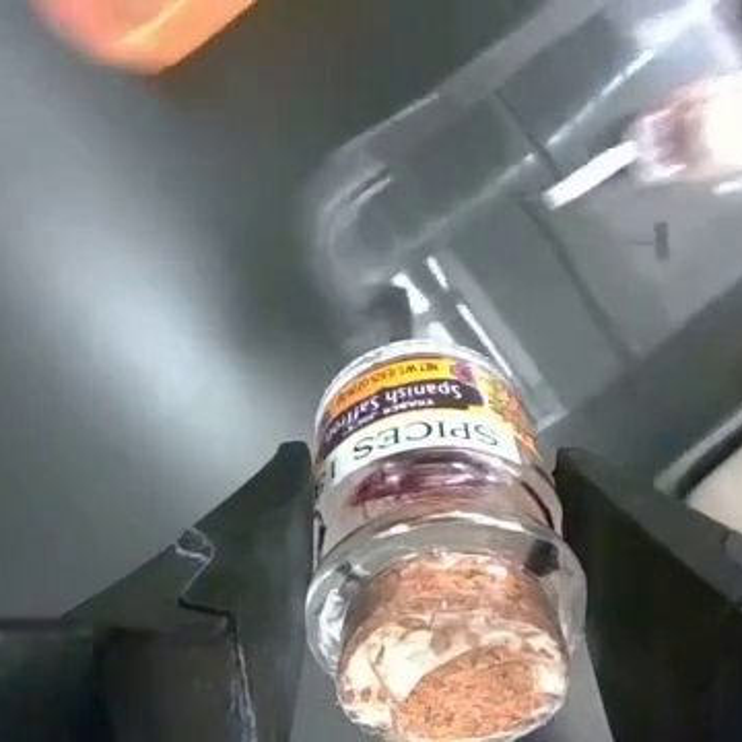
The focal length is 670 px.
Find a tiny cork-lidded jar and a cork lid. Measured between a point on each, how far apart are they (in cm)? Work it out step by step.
Tiny cork-lidded jar: at (421, 518), depth: about 8.6 cm
Cork lid: at (456, 646), depth: about 7.9 cm
Gap across the image: about 1.4 cm
Depth gap = 8.6 - 7.9 = 0.7 cm
Total distance = sqrt(gap across the image^2 + depth gap^2) = sqrt(1.4^2 + 0.7^2) = 1.6 cm
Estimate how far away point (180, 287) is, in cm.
30.5
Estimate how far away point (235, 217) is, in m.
0.30
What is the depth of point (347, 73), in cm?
30.1
